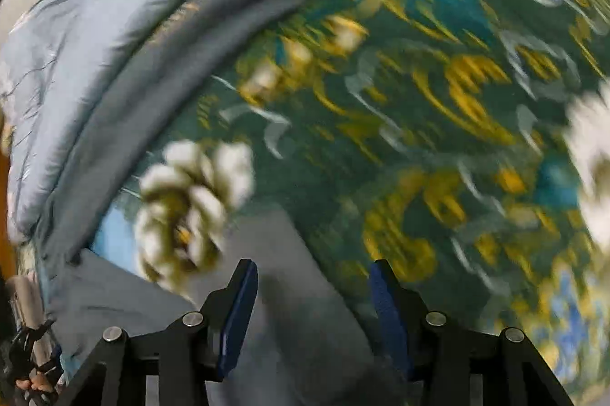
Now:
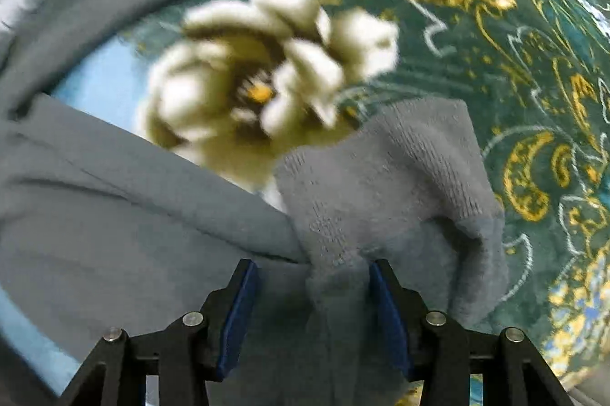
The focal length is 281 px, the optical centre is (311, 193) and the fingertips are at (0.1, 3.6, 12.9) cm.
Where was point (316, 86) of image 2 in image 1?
[210, 222]
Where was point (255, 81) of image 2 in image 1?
[180, 227]
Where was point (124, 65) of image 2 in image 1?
[121, 225]
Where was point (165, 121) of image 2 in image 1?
[149, 264]
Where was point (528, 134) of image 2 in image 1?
[386, 184]
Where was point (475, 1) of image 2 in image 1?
[315, 66]
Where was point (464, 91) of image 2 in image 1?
[308, 184]
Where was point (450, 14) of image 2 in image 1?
[291, 101]
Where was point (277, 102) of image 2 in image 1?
[194, 240]
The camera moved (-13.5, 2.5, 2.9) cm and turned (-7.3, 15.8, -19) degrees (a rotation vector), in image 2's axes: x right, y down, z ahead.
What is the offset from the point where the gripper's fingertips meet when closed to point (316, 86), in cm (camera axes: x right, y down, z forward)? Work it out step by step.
In image 1: (210, 222)
Lens distortion: small
Corrected for the turn = (210, 222) rotated by (7.3, -15.8, 19) degrees = (112, 134)
Shift in x = 112 - 316 = -204 px
Pixels from centre = 112 - 311 = -199 px
Depth = (focal length * move right - pixels from centre * move ahead) / shift = (281 * (-13.5) - (-199) * 2.9) / (-204) = (-3793.5 - (-577.1)) / (-204) = -3216.4 / (-204) = 15.8 cm
Right of the camera: about 0.3 cm
Down from the camera: about -6.3 cm
From the fingertips = (right, down, depth) - fingertips = (0.3, -6.3, 15.8) - (0.1, 3.6, 12.9) = (0.2, -9.9, 2.9) cm
Between the fingers? no
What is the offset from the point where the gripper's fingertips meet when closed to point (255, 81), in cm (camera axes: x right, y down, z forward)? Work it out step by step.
In image 1: (180, 227)
Lens distortion: too large to triangulate
Depth by eye: about 15.6 cm
Right of the camera: about -3.3 cm
Down from the camera: about -6.7 cm
From the fingertips = (right, down, depth) - fingertips = (-3.3, -6.7, 15.6) - (0.1, 3.6, 12.9) = (-3.4, -10.3, 2.7) cm
Between the fingers? no
